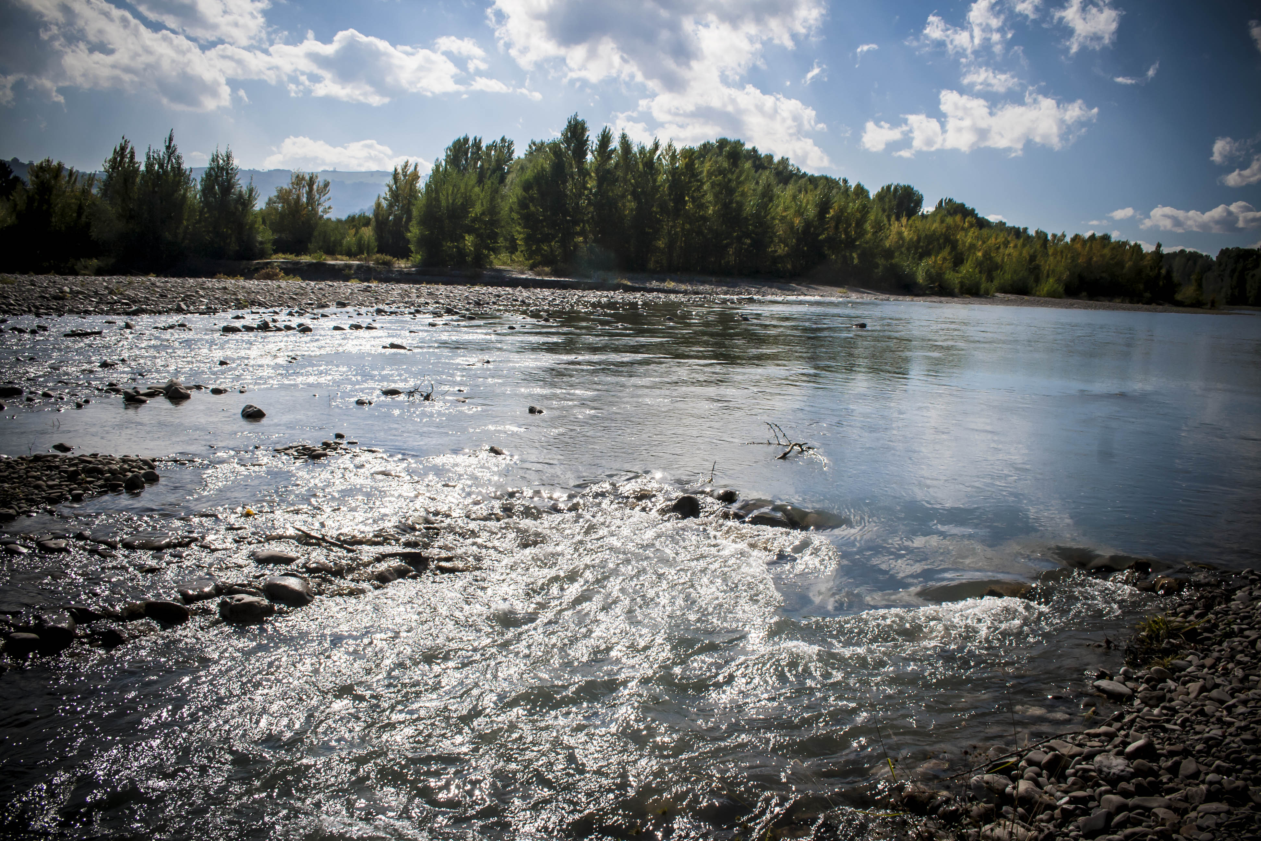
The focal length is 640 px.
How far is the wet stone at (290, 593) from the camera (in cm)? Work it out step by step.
Endpoints: (262, 588), (312, 593)
Real span: about 33.3 cm
Span in pixels = sqrt((312 - 262)^2 + (593 - 588)^2) = 50 px
Depth = focal length * real span / span in pixels = 640 * 33.3 / 50 = 426.2 cm
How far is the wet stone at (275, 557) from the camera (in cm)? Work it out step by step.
Endpoints: (251, 555), (298, 558)
Real span: about 35.2 cm
Span in pixels = sqrt((298 - 251)^2 + (558 - 555)^2) = 47 px
Depth = focal length * real span / span in pixels = 640 * 35.2 / 47 = 479.3 cm
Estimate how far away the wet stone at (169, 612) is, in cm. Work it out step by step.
Endpoints: (143, 602), (189, 616)
Real span: about 29.3 cm
Span in pixels = sqrt((189 - 143)^2 + (616 - 602)^2) = 48 px
Depth = focal length * real span / span in pixels = 640 * 29.3 / 48 = 390.7 cm
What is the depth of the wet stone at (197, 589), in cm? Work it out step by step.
Endpoints: (178, 593), (216, 585)
Real span: about 25.6 cm
Span in pixels = sqrt((216 - 178)^2 + (593 - 585)^2) = 39 px
Depth = focal length * real span / span in pixels = 640 * 25.6 / 39 = 420.1 cm
